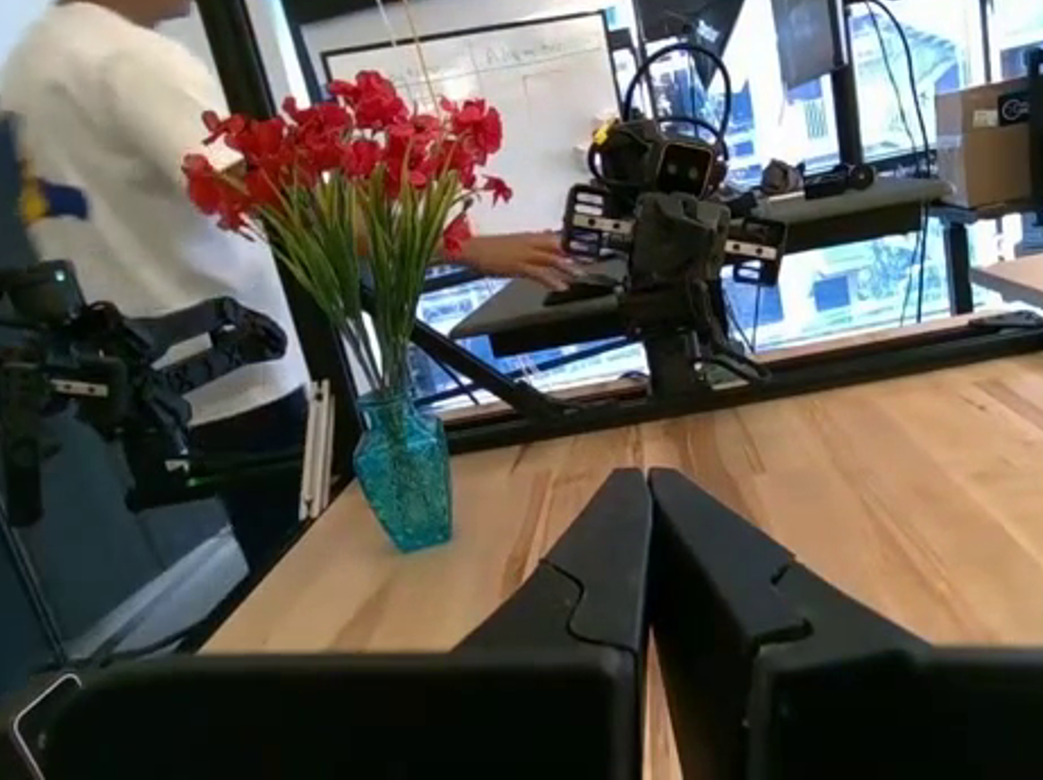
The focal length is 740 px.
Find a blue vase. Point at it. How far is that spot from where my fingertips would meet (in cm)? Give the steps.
Where the fingertips would meet: at (654, 499), depth ~ 10.9 cm
Blue vase: at (401, 455), depth ~ 55.6 cm
Forward = object depth - fingertip depth = 55.6 - 10.9 = 44.7 cm
Right of the fingertips ~ -14.8 cm
Down from the fingertips ~ 4.3 cm
Total distance = sqrt(forward**2 + right**2 + down**2) = sqrt(44.7**2 + (-14.8)**2 + 4.3**2) = 47.3 cm
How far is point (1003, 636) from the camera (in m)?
0.36
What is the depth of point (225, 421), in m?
0.95
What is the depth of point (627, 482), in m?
0.10
